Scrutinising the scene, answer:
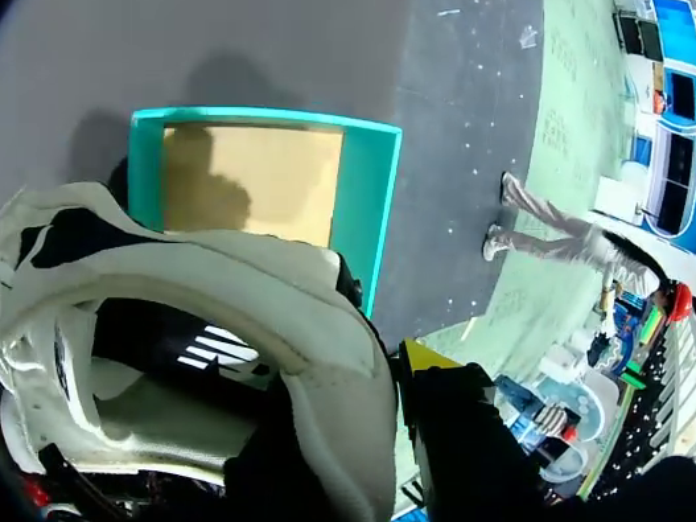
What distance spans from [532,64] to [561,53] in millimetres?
1021

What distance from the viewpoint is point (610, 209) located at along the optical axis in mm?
3215

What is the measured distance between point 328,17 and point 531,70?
220.0 cm

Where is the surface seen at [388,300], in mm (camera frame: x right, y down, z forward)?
(253, 250, 1737)

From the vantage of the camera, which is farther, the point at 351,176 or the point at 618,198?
the point at 618,198

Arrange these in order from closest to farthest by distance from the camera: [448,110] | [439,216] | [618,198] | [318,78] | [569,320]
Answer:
[318,78]
[448,110]
[439,216]
[618,198]
[569,320]

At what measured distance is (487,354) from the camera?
9.803 feet

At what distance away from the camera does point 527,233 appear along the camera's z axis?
2.325 meters

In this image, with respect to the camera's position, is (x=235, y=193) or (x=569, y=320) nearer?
(x=235, y=193)

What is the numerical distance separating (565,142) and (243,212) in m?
3.418

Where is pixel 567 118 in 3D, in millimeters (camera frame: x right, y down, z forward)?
(2423, -1579, 2112)

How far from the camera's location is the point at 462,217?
1740mm

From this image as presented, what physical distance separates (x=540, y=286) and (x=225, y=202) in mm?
3776

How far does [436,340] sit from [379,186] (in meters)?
2.152

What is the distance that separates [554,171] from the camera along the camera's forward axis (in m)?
2.291

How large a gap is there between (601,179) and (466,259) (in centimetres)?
394.1

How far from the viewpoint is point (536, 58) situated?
1520 mm

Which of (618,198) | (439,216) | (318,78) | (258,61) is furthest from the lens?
(618,198)

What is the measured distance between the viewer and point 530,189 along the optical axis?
7.121 feet

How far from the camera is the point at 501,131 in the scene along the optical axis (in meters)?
1.583

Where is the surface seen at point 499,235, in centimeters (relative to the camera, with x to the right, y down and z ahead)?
(118.0, -18.4, 195.3)

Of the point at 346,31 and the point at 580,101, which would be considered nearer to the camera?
the point at 346,31

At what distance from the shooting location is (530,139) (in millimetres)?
1770
